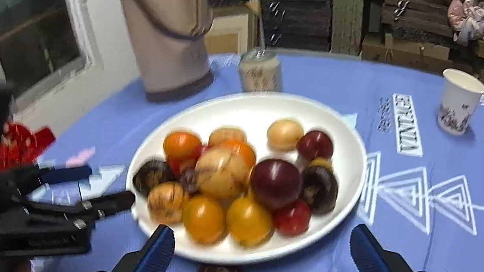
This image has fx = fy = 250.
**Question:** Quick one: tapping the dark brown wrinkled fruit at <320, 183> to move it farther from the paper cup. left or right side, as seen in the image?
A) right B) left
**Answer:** A) right

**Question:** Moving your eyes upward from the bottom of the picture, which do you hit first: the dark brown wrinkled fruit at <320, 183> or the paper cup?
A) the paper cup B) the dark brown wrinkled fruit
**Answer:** B) the dark brown wrinkled fruit

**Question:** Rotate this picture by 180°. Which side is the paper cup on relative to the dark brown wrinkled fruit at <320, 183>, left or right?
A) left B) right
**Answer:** A) left

